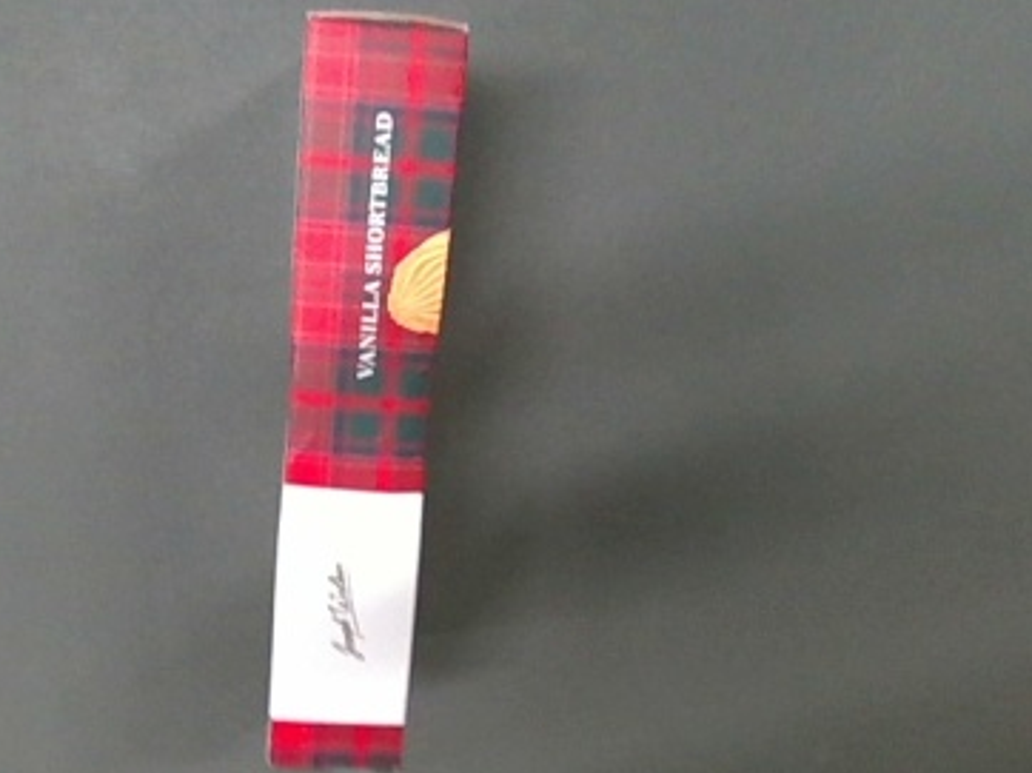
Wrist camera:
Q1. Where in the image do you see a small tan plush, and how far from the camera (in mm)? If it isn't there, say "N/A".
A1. N/A

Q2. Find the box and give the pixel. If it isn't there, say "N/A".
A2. (366, 383)

